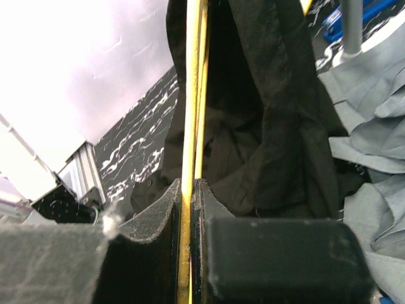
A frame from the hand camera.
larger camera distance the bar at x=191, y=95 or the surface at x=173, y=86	The surface at x=173, y=86
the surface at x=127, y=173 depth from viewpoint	0.587 m
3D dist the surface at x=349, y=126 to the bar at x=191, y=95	0.315 m
